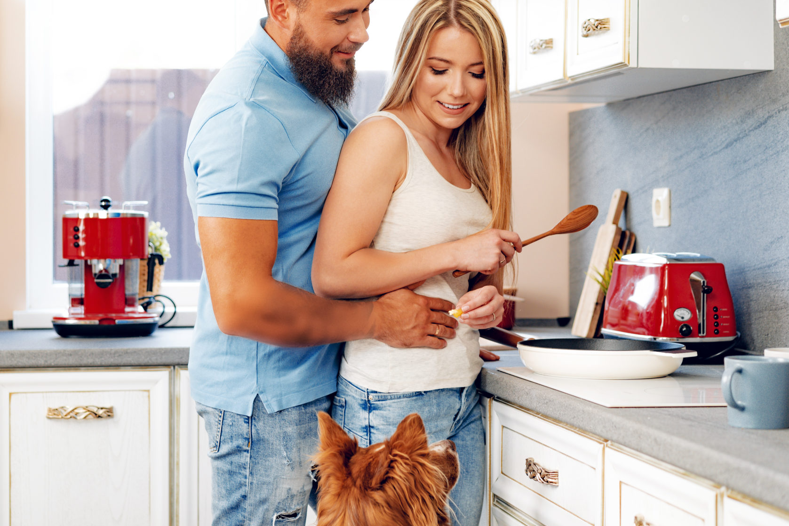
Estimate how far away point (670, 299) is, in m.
1.73
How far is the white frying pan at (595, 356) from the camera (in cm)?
143.8
